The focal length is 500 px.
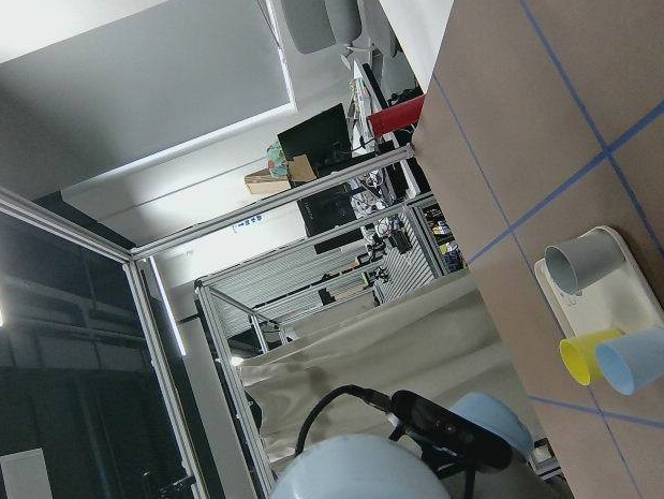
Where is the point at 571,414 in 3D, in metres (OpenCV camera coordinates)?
(0.538, 0.372, 1.116)

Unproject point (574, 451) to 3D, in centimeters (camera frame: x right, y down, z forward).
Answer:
(57.8, 48.1, 118.1)

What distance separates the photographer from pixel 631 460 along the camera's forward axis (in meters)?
0.918

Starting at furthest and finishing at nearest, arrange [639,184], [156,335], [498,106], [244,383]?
[244,383] > [156,335] > [498,106] > [639,184]

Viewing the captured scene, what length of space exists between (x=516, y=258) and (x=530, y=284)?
0.065m

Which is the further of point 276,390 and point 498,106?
point 276,390

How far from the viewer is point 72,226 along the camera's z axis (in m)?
1.152

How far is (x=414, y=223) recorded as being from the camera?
2097 millimetres

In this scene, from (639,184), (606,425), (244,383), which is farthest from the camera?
(244,383)

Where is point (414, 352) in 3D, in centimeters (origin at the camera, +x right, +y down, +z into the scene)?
(32.9, 41.1, 197.7)

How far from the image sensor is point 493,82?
34.64 inches

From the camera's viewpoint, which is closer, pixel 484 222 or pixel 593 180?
pixel 593 180

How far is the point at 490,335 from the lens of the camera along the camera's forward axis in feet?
6.442

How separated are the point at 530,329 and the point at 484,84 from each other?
1.893ft

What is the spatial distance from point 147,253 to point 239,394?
2.329 feet

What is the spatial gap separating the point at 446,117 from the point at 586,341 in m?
0.609

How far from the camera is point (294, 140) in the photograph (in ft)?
7.348

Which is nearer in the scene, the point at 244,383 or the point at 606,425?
the point at 606,425

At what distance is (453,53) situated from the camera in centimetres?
99.3

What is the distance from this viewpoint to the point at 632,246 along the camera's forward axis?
26.76 inches

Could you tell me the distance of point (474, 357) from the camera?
194.7 centimetres

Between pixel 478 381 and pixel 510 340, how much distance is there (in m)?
0.657

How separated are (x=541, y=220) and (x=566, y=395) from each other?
0.446 metres
